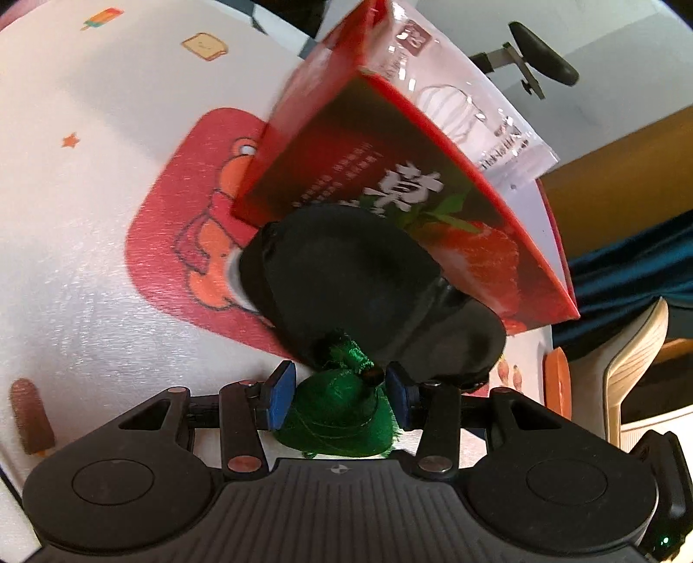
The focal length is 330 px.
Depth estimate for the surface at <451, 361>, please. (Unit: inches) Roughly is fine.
9
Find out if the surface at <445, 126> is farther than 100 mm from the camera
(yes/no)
Yes
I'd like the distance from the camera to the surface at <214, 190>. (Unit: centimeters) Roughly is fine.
19
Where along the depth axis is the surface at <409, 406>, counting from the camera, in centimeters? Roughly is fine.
10
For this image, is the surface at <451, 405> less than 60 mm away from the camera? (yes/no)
No
